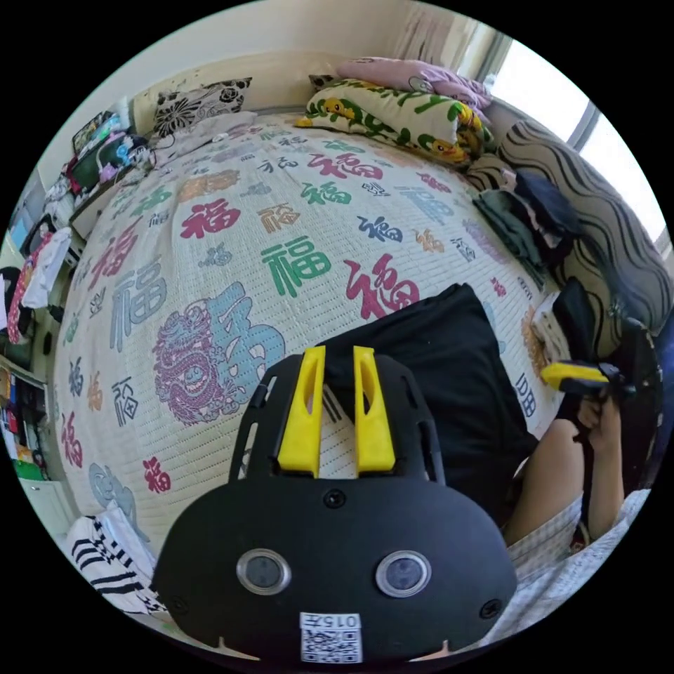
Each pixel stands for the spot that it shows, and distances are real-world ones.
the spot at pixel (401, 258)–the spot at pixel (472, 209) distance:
48.1 cm
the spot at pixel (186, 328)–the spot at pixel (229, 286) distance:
8.6 cm
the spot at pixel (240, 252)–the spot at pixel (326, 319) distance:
18.5 cm
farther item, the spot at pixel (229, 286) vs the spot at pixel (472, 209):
The spot at pixel (472, 209)
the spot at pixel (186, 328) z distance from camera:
22.5 cm
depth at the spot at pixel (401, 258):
30.8 cm
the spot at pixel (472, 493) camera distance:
19.6 cm
